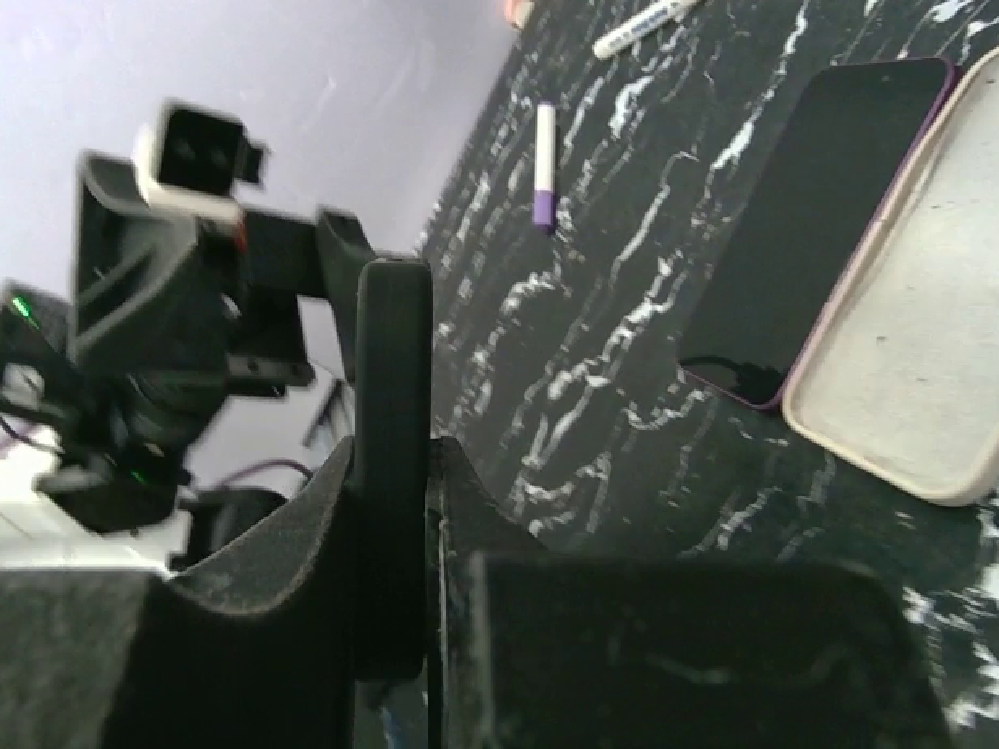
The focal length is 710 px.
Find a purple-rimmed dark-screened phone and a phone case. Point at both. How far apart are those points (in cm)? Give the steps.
Purple-rimmed dark-screened phone: at (866, 104), depth ≈ 28.1 cm
Phone case: at (981, 282), depth ≈ 22.5 cm
Offset across the image ≈ 7.9 cm
Depth offset = 28.1 - 22.5 = 5.6 cm
Straight-line distance = sqrt(offset across the image^2 + depth offset^2) = sqrt(7.9^2 + 5.6^2) = 9.7 cm
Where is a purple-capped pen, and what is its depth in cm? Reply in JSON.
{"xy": [542, 209], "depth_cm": 50.0}
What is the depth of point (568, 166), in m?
0.502
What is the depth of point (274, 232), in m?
0.335
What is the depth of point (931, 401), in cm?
22.7
